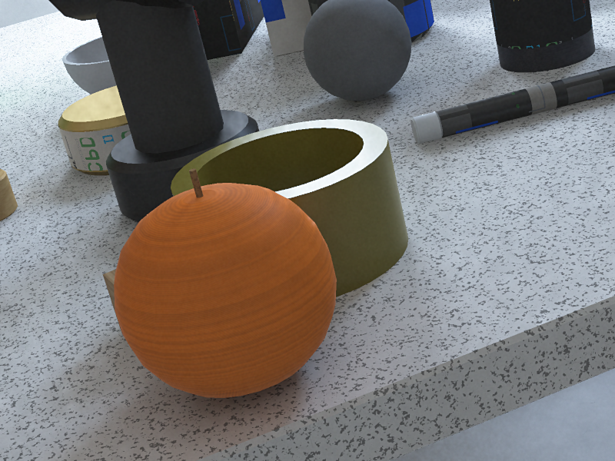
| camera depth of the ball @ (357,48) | 677 millimetres |
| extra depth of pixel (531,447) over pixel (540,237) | 1072 millimetres |
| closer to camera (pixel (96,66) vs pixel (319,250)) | pixel (319,250) |
